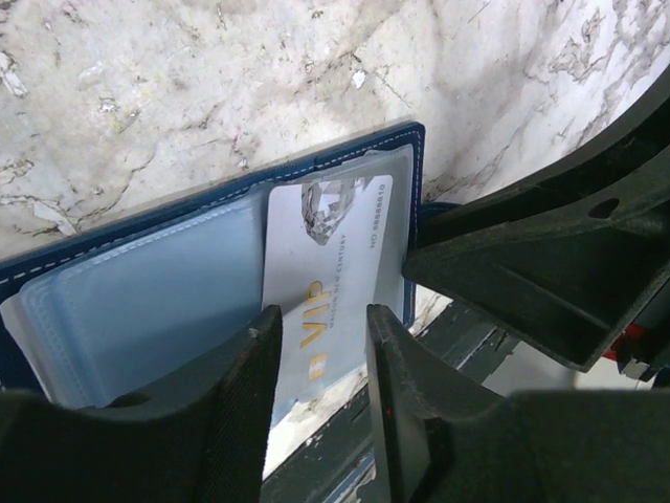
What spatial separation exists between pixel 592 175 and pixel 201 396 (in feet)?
0.535

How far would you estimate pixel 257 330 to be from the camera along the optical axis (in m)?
0.116

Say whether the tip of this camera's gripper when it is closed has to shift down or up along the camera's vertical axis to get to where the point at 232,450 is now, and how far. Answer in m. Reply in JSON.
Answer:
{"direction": "down", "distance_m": 0.017}

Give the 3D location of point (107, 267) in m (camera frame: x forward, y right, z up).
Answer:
(0.109, -0.054, -0.004)

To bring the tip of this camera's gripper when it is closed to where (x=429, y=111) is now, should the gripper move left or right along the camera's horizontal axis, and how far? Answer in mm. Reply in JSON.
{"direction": "right", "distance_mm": 44}

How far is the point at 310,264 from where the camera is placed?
0.517 ft

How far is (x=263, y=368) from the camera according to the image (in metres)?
0.116

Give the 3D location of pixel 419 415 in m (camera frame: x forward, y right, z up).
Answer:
(0.063, 0.012, -0.023)

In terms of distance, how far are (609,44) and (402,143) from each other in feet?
0.767

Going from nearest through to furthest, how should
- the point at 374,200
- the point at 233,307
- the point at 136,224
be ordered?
the point at 136,224, the point at 233,307, the point at 374,200

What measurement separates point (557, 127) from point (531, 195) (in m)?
0.147

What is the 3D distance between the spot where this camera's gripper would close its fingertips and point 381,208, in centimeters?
4.9

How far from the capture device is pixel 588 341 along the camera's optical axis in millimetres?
168

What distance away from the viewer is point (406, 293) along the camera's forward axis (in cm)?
21.0

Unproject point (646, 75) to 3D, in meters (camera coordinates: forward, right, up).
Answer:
(0.401, 0.281, 0.158)

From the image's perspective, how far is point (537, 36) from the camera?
9.16 inches

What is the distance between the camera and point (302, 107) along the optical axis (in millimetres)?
142

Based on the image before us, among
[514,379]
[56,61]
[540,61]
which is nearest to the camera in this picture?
[56,61]

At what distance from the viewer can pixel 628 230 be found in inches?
5.59

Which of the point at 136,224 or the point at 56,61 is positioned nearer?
the point at 56,61

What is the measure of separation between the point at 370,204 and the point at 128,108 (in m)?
0.087

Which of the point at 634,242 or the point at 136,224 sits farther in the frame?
the point at 634,242

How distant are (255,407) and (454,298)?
0.111 metres

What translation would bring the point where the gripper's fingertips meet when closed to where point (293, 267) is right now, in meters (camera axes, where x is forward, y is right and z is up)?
(0.003, -0.010, 0.015)

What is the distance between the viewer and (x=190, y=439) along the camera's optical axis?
6.3cm

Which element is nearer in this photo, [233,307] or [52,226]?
[52,226]

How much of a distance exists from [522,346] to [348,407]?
9.91 inches
